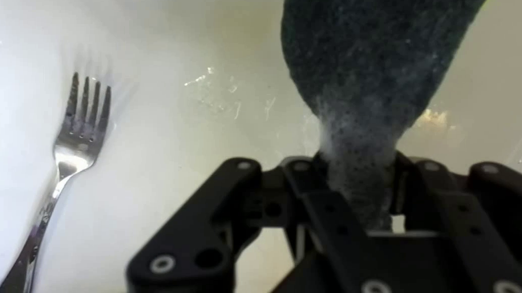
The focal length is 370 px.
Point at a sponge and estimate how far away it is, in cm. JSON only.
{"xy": [381, 8], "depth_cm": 11.7}
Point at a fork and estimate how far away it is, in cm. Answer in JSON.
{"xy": [82, 134], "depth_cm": 23.7}
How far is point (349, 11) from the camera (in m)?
0.120
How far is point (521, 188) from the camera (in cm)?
11.3
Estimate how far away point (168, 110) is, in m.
0.242
